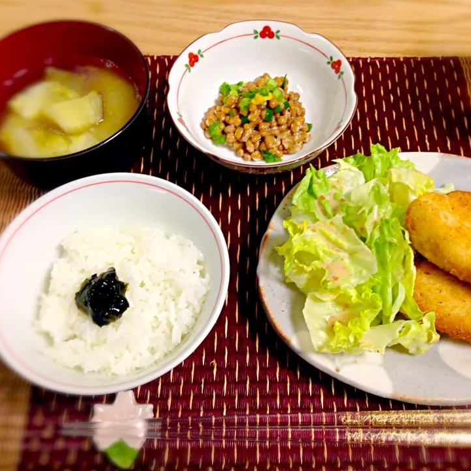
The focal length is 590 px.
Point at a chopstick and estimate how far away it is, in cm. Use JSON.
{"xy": [314, 429], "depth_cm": 30.7}
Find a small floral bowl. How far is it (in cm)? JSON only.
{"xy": [252, 62], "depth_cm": 42.3}
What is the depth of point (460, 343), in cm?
32.6
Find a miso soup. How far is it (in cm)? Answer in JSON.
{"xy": [66, 112], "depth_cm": 34.9}
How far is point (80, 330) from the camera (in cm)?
31.8
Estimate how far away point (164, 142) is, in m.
0.405
